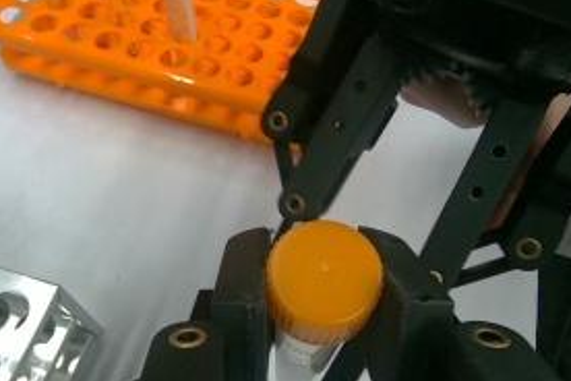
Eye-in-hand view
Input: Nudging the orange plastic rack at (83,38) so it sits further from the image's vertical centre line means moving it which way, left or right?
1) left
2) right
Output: 1
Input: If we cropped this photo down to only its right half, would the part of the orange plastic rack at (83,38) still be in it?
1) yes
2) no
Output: 2
